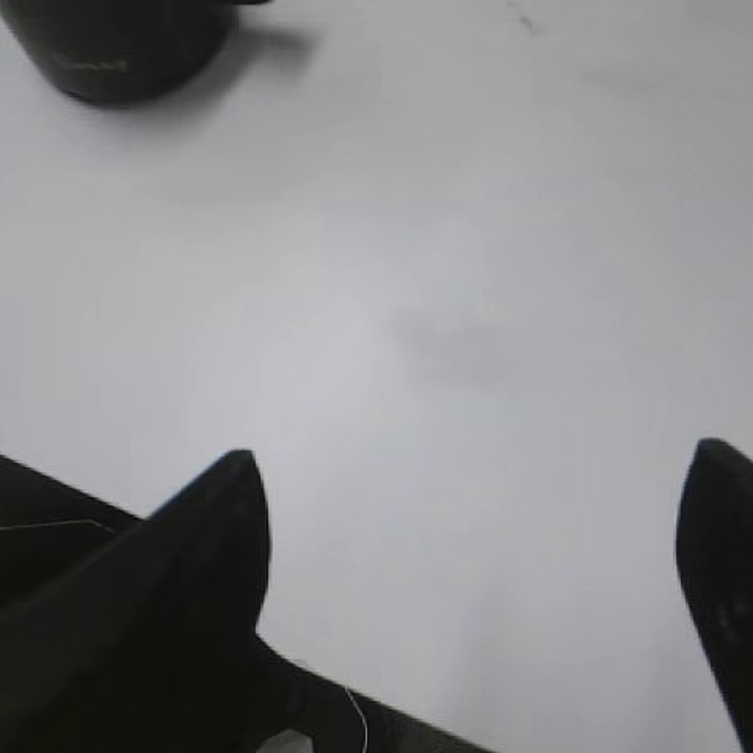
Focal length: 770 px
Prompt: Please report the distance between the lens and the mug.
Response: 0.295m or so.

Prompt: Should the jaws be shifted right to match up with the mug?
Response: No

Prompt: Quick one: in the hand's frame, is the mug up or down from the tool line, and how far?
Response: Jog 0.054m up.

